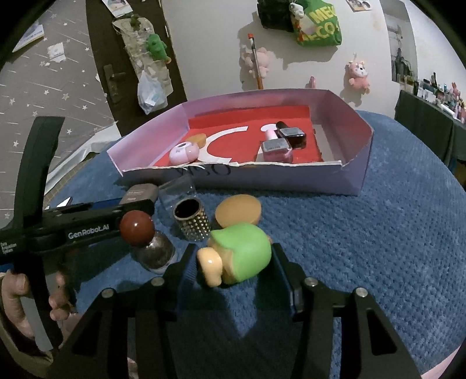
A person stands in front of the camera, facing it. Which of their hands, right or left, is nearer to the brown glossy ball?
right

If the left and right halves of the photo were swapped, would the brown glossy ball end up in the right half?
yes

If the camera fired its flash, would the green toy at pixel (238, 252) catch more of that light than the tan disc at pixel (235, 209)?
yes

